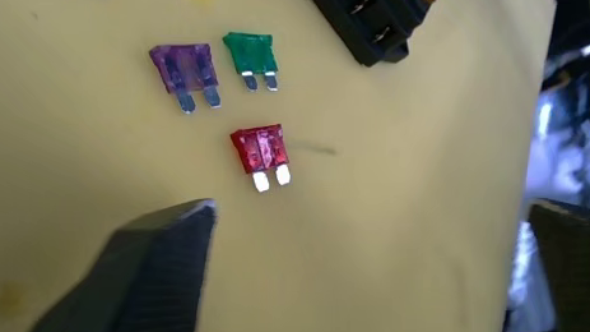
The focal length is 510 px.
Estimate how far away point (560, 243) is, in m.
0.090
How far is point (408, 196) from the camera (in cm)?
21.0
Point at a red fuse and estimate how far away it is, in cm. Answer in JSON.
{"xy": [260, 146], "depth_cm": 15.4}
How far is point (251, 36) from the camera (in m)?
0.171
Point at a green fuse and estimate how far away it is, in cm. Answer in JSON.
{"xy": [251, 50], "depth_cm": 16.9}
